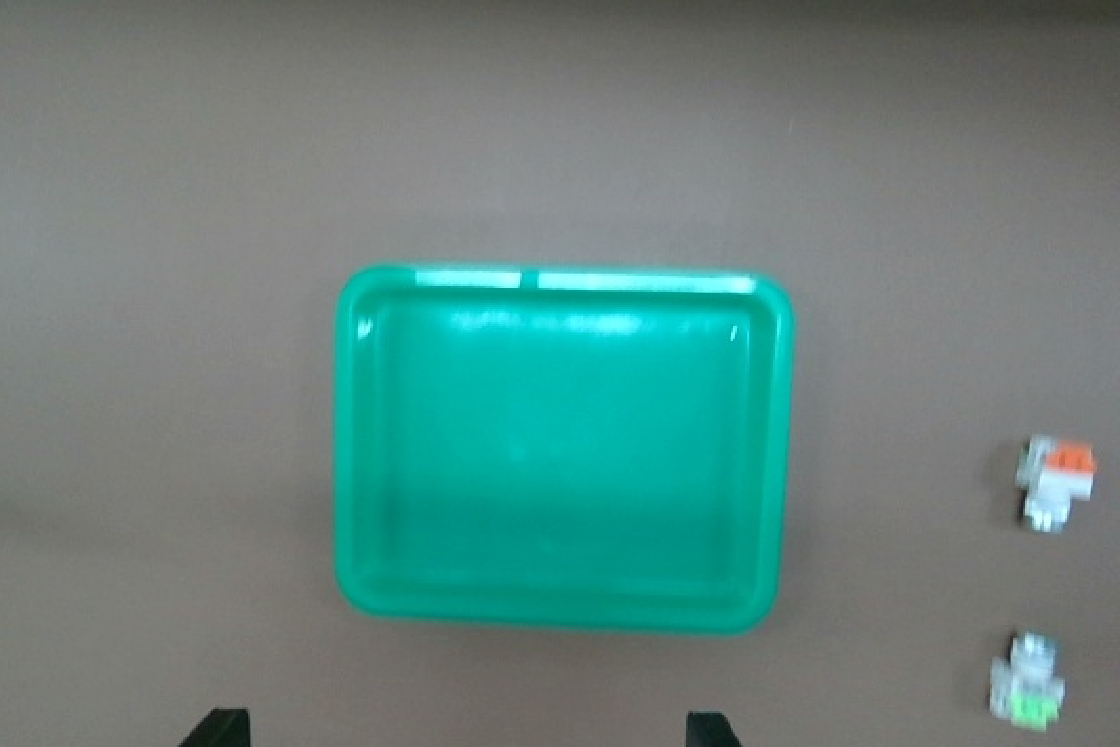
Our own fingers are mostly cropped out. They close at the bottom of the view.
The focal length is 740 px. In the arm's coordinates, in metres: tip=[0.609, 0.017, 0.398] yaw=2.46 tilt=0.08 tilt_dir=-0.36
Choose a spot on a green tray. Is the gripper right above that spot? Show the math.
Green tray: at (562, 435)
Where the gripper would land: (545, 467)
Offset right in the picture ≈ 0.014 m
Offset up in the picture ≈ 0.024 m
Picture right, in the arm's axes = (cos(yaw), sin(yaw)) = (cos(2.46), sin(2.46)) = (-0.777, 0.630)
Picture up, in the arm's axes = (-sin(yaw), cos(yaw)) = (-0.630, -0.777)
Move = offset right × picture right + offset up × picture up = 0.014 × (-0.777, 0.630) + 0.024 × (-0.630, -0.777) = (-0.026, -0.010) m
New position = tip + move = (0.609, 0.017) + (-0.026, -0.010) = (0.583, 0.007) m
Distance to move = √((-0.026)² + (-0.010)²) = 0.028 m
Lined up (within 0.02 m)? 0.028 ≥ 0.02, so no
